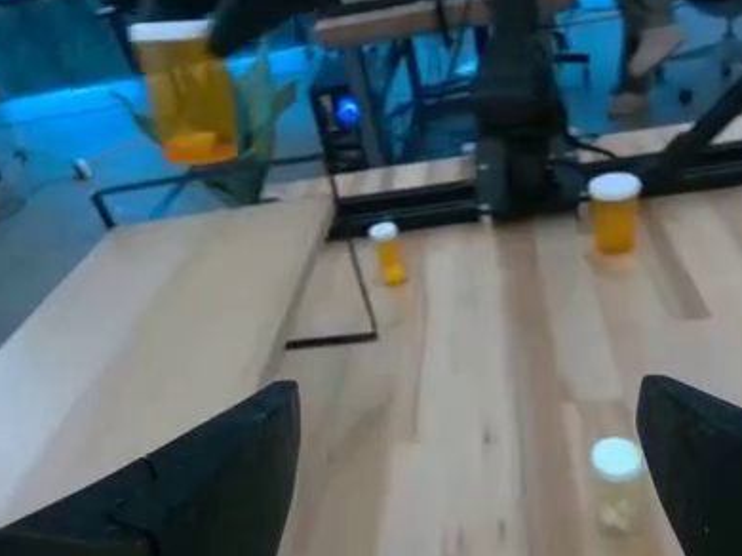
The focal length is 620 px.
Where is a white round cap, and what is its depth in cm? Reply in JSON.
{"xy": [615, 187], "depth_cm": 58.2}
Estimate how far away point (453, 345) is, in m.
0.544
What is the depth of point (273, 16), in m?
0.305
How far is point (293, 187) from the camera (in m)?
0.906
